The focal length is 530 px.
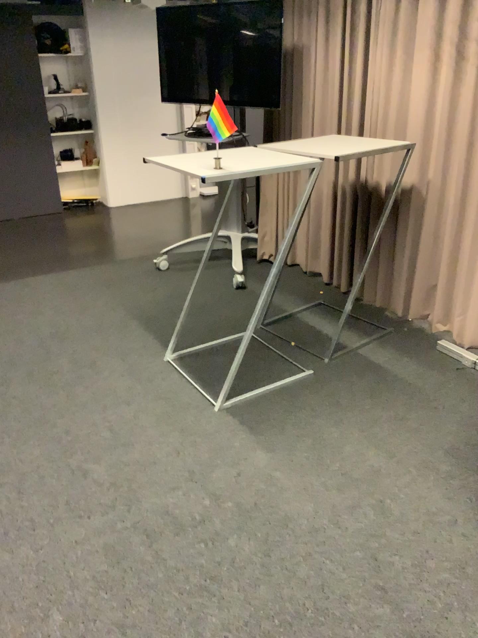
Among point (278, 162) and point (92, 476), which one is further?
point (278, 162)

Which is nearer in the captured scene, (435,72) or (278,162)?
(278,162)

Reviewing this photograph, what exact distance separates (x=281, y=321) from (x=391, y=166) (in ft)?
3.74

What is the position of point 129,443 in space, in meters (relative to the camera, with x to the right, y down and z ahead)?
(-0.47, 0.57, 2.31)

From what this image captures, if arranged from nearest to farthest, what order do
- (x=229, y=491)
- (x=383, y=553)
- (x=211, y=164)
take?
1. (x=383, y=553)
2. (x=229, y=491)
3. (x=211, y=164)

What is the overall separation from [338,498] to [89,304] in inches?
92.3

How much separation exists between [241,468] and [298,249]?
2.26 meters

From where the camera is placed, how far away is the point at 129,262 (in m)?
4.52

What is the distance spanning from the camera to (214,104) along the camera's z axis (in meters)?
2.31

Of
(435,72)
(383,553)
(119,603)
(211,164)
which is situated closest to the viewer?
(119,603)

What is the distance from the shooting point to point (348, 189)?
3.48 metres

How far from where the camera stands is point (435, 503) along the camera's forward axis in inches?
76.4

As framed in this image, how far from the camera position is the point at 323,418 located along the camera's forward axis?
2.44m

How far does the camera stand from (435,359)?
2893 mm

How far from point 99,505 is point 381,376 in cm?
153

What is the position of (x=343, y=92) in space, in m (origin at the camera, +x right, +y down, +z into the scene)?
(0.67, -1.39, 3.37)

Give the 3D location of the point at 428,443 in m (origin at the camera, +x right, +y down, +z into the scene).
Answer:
(0.81, 0.56, 2.25)

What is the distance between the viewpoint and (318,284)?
12.8 feet

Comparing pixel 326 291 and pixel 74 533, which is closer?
pixel 74 533

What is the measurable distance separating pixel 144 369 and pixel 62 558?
48.5 inches

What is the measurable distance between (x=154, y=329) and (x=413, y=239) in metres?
1.66

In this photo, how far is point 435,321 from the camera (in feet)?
10.3

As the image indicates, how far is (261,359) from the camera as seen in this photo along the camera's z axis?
296 centimetres
